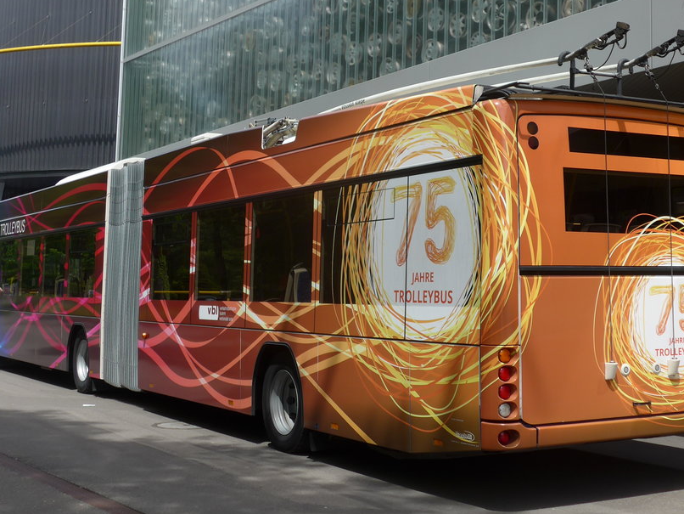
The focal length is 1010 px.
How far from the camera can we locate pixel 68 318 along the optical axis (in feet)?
52.0

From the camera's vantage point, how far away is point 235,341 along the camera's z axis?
10681 millimetres

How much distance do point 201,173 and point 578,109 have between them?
537 cm

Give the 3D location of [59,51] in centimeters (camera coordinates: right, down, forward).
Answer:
(-1335, -975, 4842)

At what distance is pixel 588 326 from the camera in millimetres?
7405

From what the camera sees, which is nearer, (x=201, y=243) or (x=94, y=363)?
(x=201, y=243)

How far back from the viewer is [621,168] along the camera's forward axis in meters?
7.69

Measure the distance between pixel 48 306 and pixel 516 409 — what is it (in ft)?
37.0

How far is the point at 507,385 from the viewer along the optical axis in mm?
7066

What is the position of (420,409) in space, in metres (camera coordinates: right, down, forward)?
(0.59, 1.15, 7.66)

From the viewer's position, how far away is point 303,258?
30.9 ft

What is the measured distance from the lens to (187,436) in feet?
36.9

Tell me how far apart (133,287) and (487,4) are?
6.51 meters

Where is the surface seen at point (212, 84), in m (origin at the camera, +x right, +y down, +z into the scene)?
(-2.93, -3.90, 22.95)

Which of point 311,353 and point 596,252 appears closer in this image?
point 596,252

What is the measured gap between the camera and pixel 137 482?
27.7 ft

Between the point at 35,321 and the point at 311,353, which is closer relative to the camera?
the point at 311,353

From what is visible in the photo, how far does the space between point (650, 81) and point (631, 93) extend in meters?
0.84

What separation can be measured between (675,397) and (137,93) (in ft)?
68.3

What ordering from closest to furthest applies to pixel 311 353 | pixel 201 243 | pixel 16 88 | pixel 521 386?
pixel 521 386 → pixel 311 353 → pixel 201 243 → pixel 16 88

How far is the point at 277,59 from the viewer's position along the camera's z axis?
813 inches

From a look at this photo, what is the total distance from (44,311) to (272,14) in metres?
7.90

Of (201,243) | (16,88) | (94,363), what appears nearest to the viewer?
(201,243)
